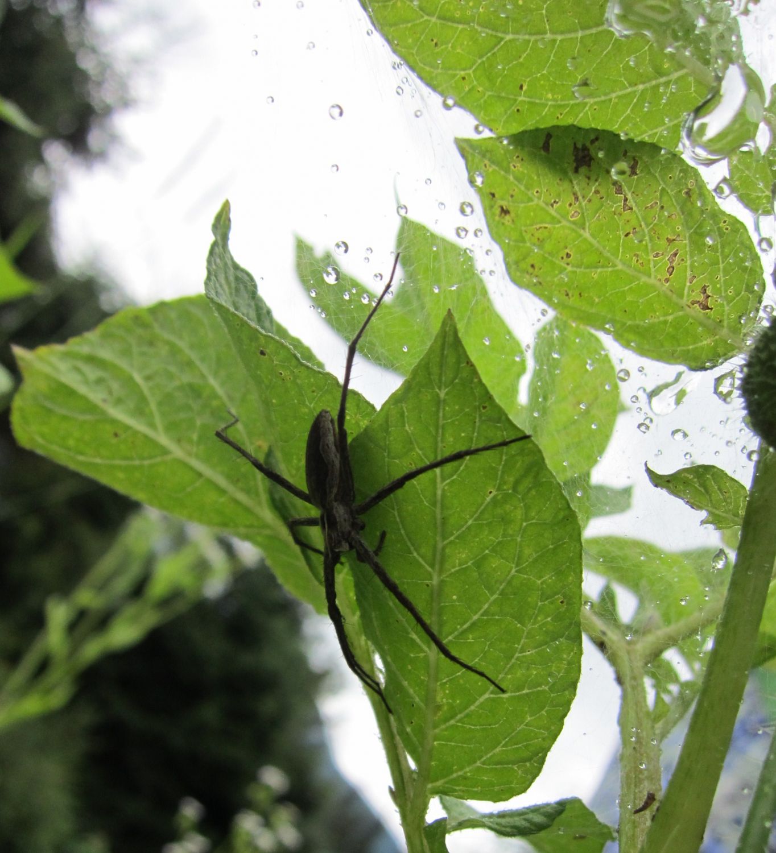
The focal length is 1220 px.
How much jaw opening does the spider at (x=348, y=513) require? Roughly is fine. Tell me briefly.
To grasp the spider at (x=348, y=513), the gripper must open about 3 cm.
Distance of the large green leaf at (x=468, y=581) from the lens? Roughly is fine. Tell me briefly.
The large green leaf at (x=468, y=581) has a depth from the camera of 11 cm.
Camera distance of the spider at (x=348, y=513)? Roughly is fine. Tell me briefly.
Looking through the camera, the spider at (x=348, y=513) is about 12 cm away.
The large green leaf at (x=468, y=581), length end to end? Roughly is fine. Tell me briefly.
The estimate for the length of the large green leaf at (x=468, y=581) is 4 cm.
